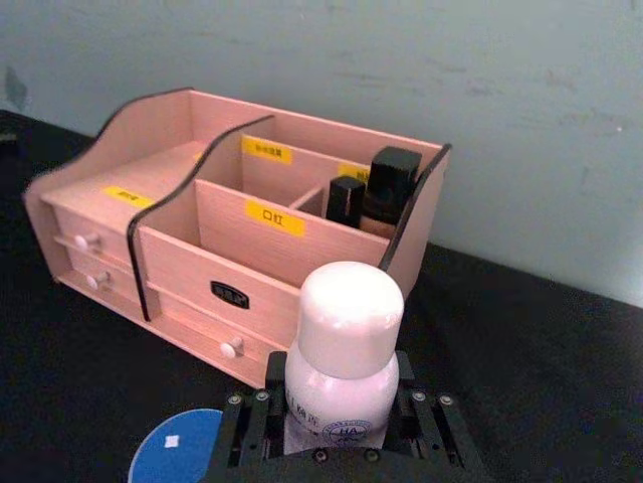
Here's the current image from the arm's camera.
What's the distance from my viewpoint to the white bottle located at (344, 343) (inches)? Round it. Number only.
5
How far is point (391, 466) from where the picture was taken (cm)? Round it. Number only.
10
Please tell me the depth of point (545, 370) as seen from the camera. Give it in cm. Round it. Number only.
30
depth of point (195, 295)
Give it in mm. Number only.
270
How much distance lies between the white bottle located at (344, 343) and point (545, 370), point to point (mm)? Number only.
257
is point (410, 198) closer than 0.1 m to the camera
No.
